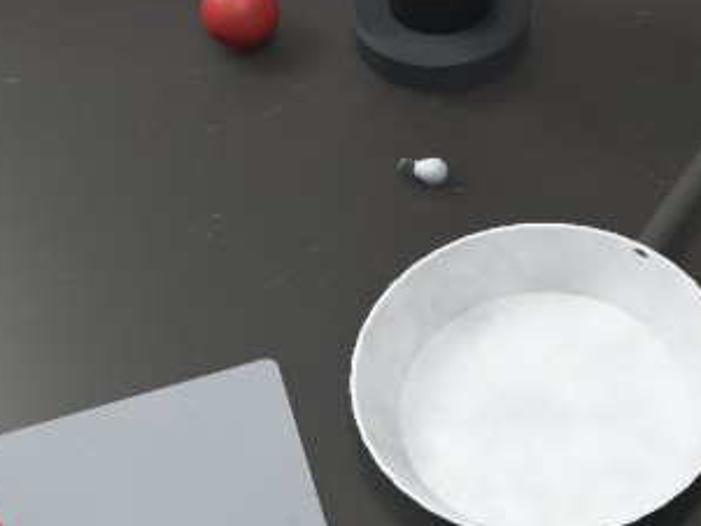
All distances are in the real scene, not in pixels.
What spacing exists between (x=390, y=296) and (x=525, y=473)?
0.146 meters

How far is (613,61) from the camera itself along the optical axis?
49.99 inches

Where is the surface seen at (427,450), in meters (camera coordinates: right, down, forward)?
(0.049, 0.118, 1.061)

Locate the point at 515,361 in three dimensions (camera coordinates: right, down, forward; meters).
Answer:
(0.108, 0.065, 1.096)

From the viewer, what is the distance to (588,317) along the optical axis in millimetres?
1113

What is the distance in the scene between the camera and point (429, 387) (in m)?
1.091

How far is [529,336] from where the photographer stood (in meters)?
1.108

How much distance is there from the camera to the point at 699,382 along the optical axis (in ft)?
3.463

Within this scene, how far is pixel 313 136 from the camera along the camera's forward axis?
125.2cm

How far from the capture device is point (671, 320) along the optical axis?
108.5cm

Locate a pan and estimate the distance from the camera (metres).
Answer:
(555,366), 1.090 metres

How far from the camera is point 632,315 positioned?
1.109m
